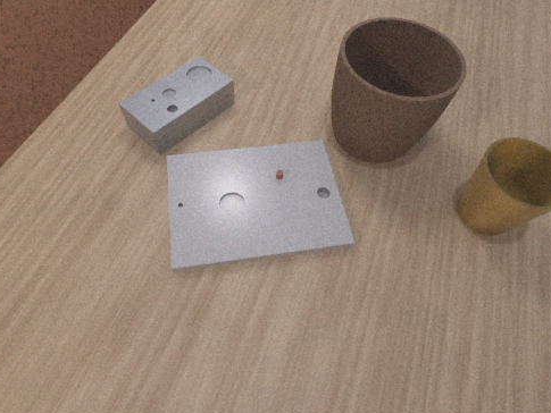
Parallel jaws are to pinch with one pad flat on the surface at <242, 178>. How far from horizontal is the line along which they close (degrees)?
approx. 90 deg
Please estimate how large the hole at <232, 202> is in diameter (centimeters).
approx. 3 centimetres
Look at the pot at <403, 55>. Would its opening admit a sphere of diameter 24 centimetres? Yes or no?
no
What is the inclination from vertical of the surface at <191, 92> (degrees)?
approx. 90 deg
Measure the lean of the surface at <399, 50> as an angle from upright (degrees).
approx. 3 deg
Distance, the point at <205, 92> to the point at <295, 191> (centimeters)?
approx. 16 centimetres
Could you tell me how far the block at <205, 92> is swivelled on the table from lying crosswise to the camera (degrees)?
approx. 48 deg
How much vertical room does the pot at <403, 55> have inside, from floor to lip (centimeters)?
approx. 10 centimetres
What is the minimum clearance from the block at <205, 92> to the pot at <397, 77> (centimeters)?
approx. 12 centimetres
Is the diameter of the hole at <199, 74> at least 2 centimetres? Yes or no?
yes
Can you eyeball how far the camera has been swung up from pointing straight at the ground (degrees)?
approx. 31 deg
